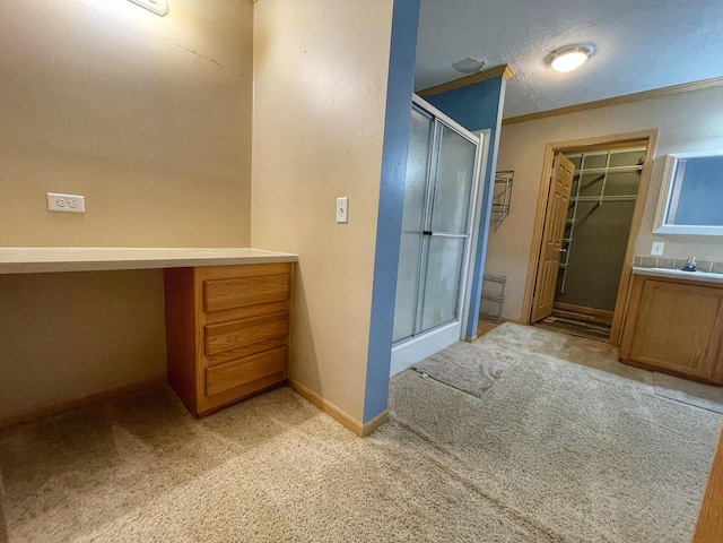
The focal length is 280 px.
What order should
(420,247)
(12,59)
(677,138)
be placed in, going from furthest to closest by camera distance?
(677,138) → (420,247) → (12,59)

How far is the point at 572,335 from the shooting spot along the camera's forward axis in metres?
3.14

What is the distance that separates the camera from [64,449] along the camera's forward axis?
47.7 inches

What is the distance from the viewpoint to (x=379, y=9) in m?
1.21

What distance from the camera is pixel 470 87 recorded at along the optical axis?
2.65m

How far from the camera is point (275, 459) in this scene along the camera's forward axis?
1222 mm

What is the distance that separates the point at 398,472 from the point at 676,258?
3.17 metres

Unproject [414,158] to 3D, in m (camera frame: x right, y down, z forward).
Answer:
(0.36, -0.77, 1.92)

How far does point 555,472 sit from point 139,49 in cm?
285

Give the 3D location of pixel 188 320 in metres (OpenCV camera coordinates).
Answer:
(-0.88, 0.25, 1.43)

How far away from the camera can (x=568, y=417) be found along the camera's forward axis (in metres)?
1.63

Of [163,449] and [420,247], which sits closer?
[163,449]

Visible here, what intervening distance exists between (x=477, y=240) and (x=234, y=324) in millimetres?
2222

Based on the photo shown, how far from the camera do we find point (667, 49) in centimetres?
205

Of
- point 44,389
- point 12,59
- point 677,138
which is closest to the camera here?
point 12,59

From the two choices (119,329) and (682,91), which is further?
(682,91)

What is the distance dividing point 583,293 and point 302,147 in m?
4.66

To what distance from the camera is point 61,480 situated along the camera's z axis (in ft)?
3.51

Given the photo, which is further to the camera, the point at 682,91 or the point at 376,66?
the point at 682,91

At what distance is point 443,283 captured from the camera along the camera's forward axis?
2498 mm

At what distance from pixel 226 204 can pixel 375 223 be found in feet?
3.78

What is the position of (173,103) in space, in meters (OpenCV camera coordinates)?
(-1.06, -0.95, 1.59)

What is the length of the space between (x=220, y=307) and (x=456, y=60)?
266 centimetres
